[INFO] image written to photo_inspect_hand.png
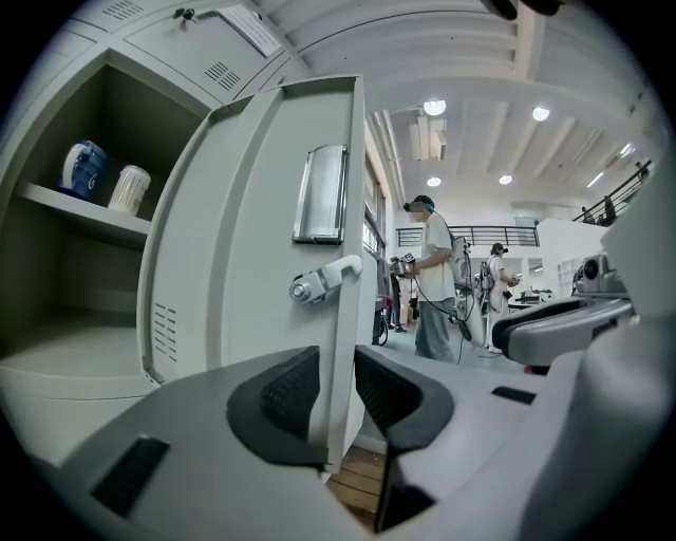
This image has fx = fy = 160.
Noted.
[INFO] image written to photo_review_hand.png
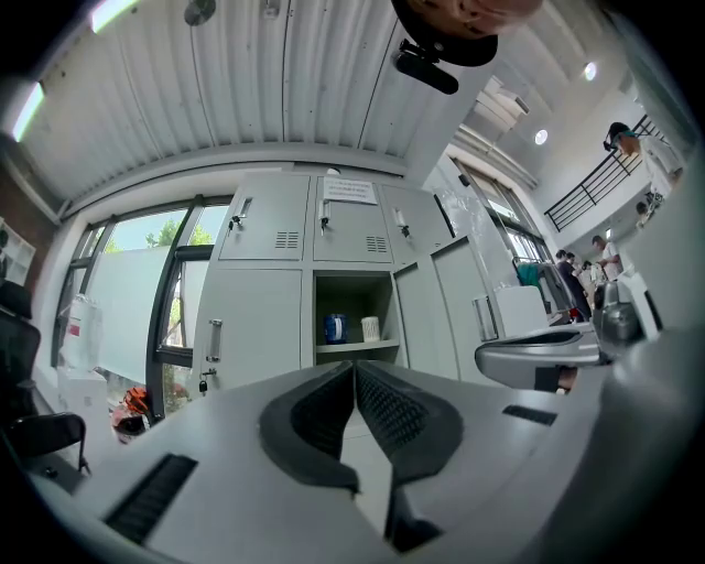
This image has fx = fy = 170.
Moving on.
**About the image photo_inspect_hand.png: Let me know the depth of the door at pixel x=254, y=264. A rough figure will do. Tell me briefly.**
0.14 m, roughly.

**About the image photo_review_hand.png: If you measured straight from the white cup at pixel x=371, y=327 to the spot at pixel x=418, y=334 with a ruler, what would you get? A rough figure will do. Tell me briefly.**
About 0.14 m.

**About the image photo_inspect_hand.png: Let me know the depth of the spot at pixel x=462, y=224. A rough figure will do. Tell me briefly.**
Roughly 4.36 m from the viewpoint.

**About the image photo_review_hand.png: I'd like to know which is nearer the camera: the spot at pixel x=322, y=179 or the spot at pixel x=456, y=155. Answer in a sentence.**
It looks like the spot at pixel x=322, y=179 is nearer.

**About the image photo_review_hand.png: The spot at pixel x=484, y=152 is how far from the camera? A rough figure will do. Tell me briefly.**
About 2.99 m from the camera.

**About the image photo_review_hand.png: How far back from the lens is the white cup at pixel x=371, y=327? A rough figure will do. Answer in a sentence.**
That's 0.50 m.

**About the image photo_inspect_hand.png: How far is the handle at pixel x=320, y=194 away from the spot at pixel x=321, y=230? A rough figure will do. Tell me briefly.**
About 0.03 m apart.

